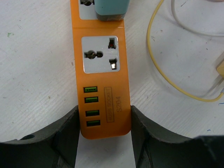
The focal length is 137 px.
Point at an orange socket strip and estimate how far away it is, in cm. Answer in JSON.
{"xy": [121, 101], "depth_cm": 13.0}
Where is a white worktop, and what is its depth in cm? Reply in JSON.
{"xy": [34, 70], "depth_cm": 14.6}
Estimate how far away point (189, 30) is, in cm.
17.6
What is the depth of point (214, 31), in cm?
18.2
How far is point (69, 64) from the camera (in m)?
0.151
